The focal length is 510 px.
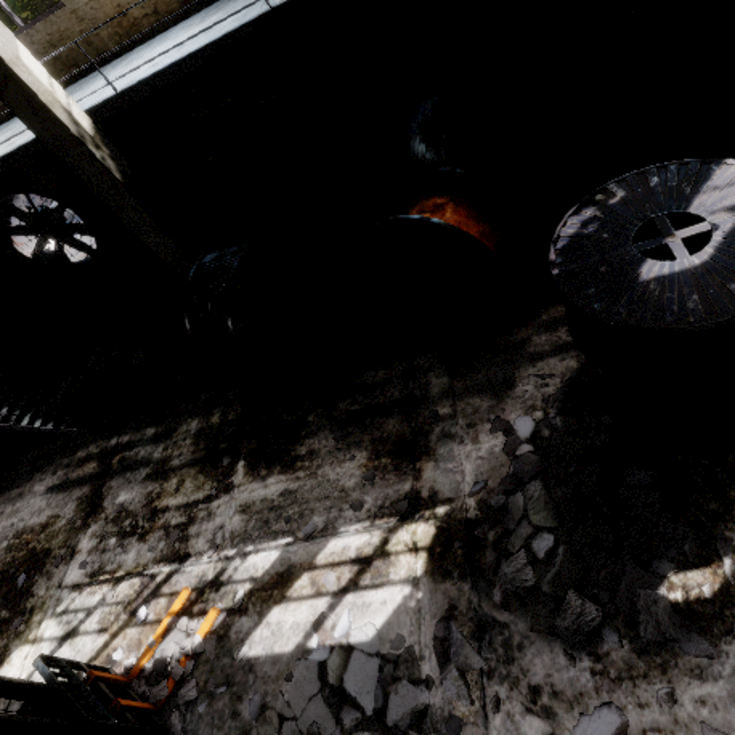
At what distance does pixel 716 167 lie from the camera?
441 centimetres

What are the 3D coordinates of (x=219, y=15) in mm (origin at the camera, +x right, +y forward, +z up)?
(-2072, 7235, 5008)

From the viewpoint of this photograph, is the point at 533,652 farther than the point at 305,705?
No

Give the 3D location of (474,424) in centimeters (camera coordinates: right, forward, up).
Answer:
(132, 618, -68)

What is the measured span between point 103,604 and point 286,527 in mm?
2816

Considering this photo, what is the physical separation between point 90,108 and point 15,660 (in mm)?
7426

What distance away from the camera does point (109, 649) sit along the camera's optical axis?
682cm

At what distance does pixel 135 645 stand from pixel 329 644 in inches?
107

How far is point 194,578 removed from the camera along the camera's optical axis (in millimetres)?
6831

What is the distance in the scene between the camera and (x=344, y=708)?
16.6ft

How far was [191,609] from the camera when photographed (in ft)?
21.6

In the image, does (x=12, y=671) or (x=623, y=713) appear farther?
(x=12, y=671)

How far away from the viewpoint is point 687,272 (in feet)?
12.9

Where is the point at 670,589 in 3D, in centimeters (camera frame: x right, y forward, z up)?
(261, 430, -190)

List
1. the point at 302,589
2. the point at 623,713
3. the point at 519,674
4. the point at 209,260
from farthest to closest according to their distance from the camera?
the point at 209,260, the point at 302,589, the point at 519,674, the point at 623,713

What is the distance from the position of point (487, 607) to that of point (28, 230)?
1214 centimetres

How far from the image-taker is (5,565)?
8782 mm

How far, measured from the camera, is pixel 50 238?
1174 centimetres

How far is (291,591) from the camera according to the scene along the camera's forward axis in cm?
606

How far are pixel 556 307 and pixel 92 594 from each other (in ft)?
24.3

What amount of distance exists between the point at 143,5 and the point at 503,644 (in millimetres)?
10154

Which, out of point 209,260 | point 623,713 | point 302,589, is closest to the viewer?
point 623,713

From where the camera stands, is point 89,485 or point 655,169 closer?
point 655,169
